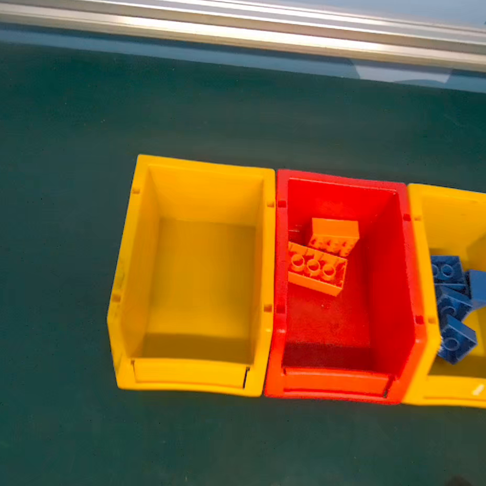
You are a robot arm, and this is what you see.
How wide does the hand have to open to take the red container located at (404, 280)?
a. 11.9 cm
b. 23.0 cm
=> a
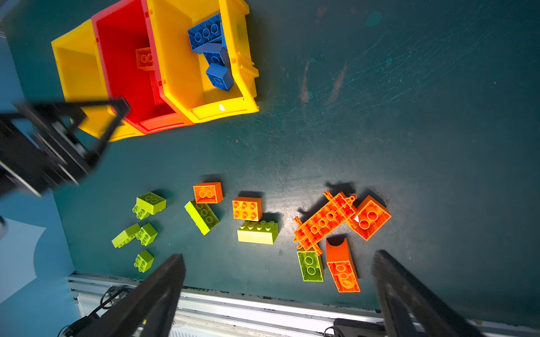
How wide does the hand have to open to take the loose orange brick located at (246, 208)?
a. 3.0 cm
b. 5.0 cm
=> b
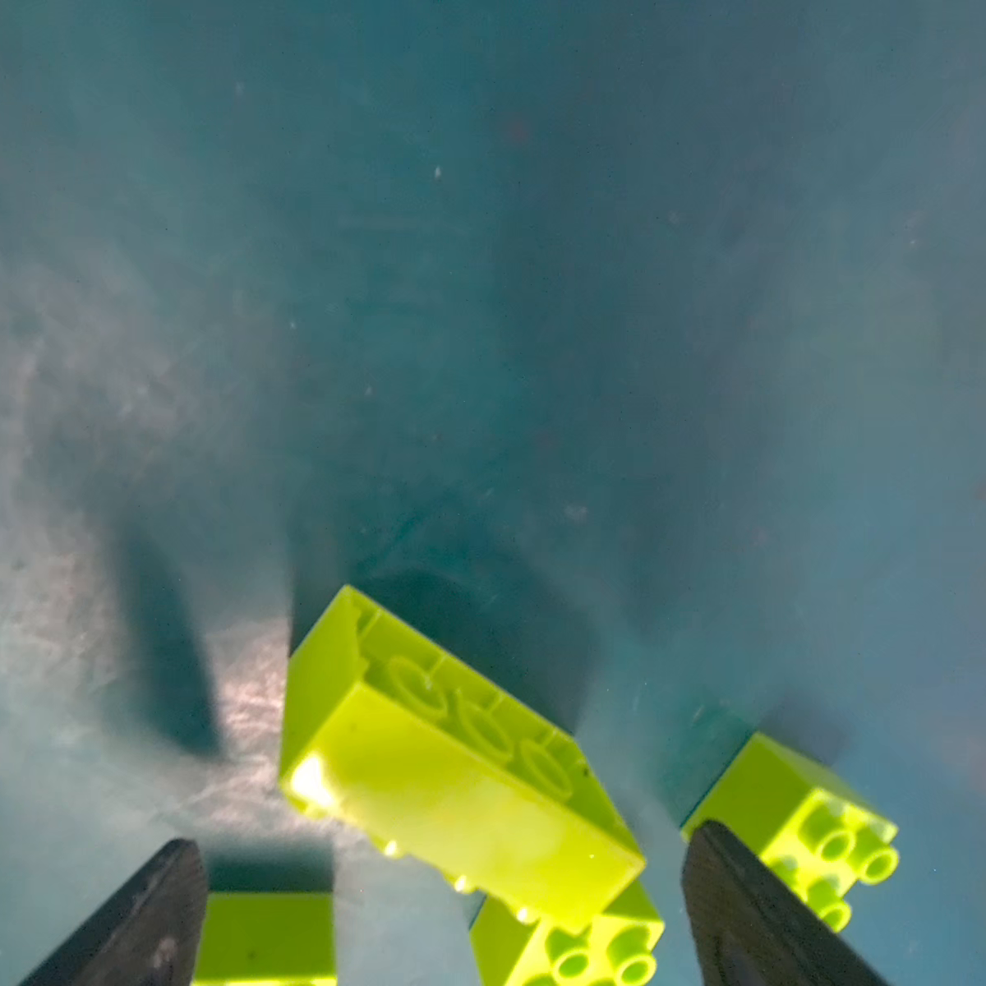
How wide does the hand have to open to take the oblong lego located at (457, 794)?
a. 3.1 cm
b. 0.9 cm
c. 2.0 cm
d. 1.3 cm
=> a
